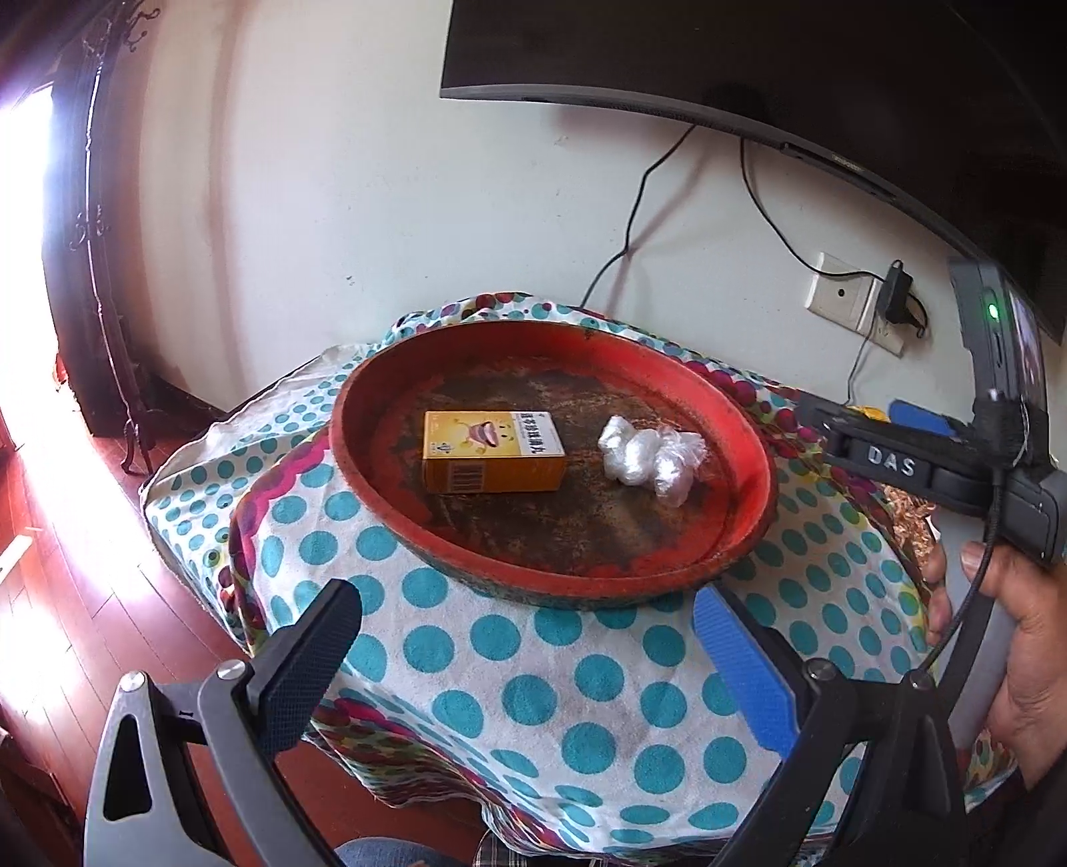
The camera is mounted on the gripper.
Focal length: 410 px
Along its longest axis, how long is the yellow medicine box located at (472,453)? Around 3.4 inches, longest side.
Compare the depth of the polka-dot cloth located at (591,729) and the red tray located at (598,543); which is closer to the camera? I'd say the polka-dot cloth.
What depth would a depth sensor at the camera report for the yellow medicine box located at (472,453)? 9.6 inches from the camera.
